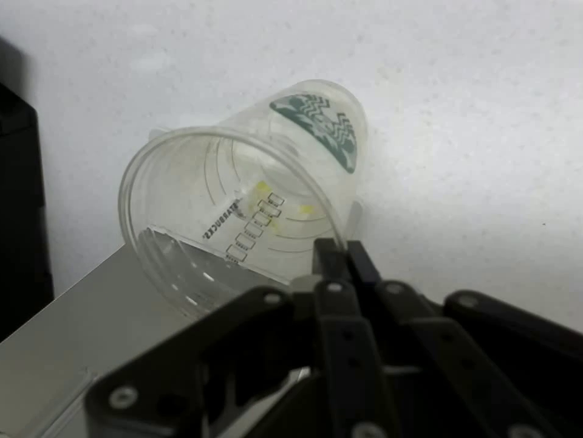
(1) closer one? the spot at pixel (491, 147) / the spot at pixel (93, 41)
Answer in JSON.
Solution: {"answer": "spot at pixel (491, 147)"}
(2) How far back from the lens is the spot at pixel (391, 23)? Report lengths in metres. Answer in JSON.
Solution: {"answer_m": 0.283}
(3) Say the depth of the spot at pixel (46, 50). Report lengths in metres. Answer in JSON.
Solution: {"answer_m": 0.373}
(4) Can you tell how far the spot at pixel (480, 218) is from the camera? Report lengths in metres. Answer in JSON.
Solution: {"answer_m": 0.321}
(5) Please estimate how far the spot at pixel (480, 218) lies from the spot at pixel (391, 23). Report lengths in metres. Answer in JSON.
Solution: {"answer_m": 0.144}
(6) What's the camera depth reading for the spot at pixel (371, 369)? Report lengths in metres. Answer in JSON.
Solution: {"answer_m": 0.088}
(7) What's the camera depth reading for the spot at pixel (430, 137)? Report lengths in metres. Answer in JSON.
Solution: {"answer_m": 0.306}
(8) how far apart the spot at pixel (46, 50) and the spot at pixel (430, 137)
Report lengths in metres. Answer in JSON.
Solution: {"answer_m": 0.325}
